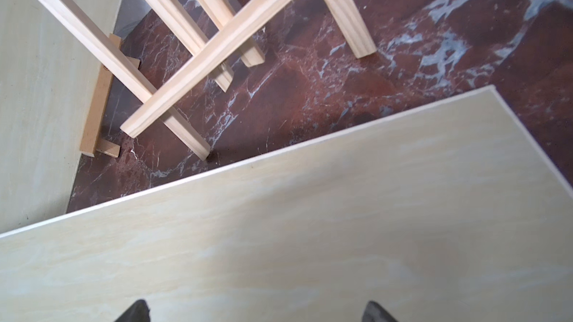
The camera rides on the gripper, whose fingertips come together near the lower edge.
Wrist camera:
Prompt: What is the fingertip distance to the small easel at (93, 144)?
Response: Around 38.1cm to the small easel at (93, 144).

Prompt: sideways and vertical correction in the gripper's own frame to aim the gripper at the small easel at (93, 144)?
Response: The gripper should go 24.7cm left and 4.3cm down.

